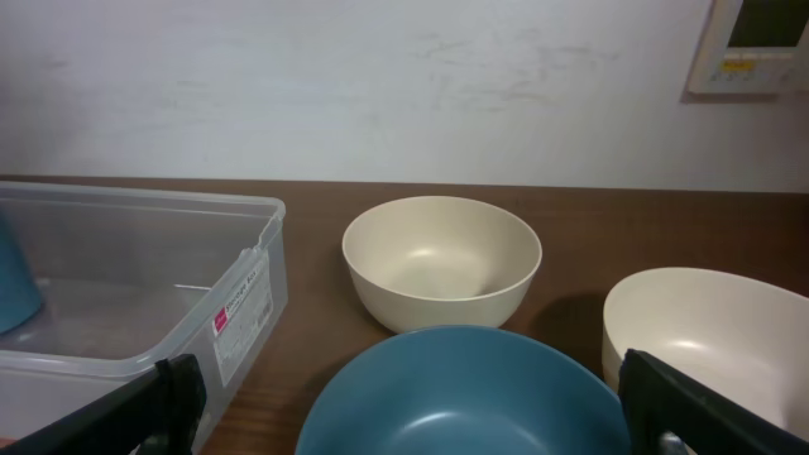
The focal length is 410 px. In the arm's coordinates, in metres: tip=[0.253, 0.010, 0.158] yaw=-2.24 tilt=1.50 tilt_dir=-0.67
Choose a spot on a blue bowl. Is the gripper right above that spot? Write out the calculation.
Blue bowl: pixel (480, 372)
Going straight down, the gripper lands: below the picture
Gap right in the picture ≈ 0.051 m
Gap up in the picture ≈ 0.118 m
Picture right, in the arm's axes = (cos(yaw), sin(yaw)) = (cos(-2.24), sin(-2.24)) = (-0.620, -0.784)
Picture up, in the arm's axes = (-sin(yaw), cos(yaw)) = (0.784, -0.620)
Move = gap right * picture right + gap up * picture up = 0.051 * (-0.620, -0.784) + 0.118 * (0.784, -0.620) = (0.061, -0.113) m
Target = tip + move = (0.253, 0.010) + (0.061, -0.113) = (0.314, -0.103) m
Length of the move = sqrt(0.061^2 + (-0.113)^2) = 0.128 m
Lined up (within 0.02 m)? 0.128 >= 0.02, so no
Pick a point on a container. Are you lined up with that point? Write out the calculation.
Container: pixel (127, 253)
Going straight down, the gripper lands: below the picture
Gap right in the picture ≈ -0.262 m
Gap up in the picture ≈ 0.260 m
Picture right, in the arm's axes = (cos(yaw), sin(yaw)) = (cos(-2.24), sin(-2.24)) = (-0.620, -0.784)
Picture up, in the arm's axes = (-sin(yaw), cos(yaw)) = (0.784, -0.620)
Move = gap right * picture right + gap up * picture up = -0.262 * (-0.620, -0.784) + 0.260 * (0.784, -0.620) = (0.366, 0.044) m
Target = tip + move = (0.253, 0.010) + (0.366, 0.044) = (0.619, 0.054) m
Length of the move = sqrt(0.366^2 + 0.044^2) = 0.369 m
Lined up (within 0.02 m)? 0.369 >= 0.02, so no
